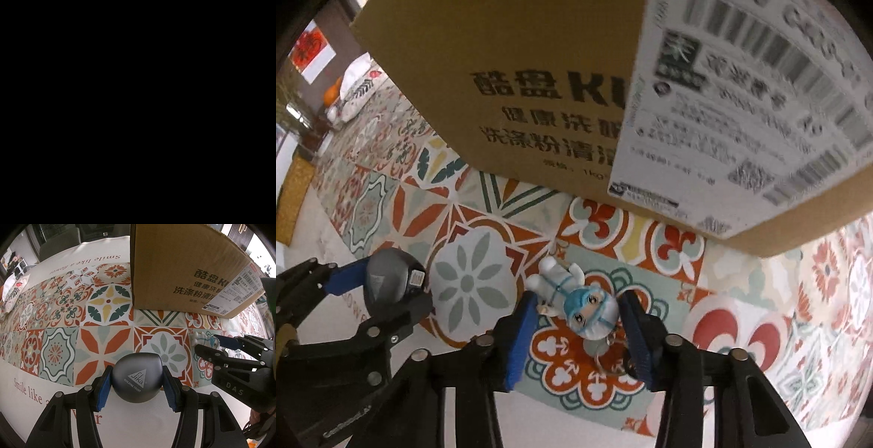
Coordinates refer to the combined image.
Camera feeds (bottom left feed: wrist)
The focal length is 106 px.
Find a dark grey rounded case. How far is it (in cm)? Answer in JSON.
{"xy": [137, 378], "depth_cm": 9.7}
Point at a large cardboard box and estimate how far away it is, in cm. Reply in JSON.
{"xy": [181, 268], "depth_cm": 8.7}
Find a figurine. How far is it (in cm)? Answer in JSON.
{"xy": [204, 340], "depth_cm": 13.8}
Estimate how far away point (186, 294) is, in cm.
12.5
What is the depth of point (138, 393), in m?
0.093
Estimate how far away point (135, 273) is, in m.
0.099
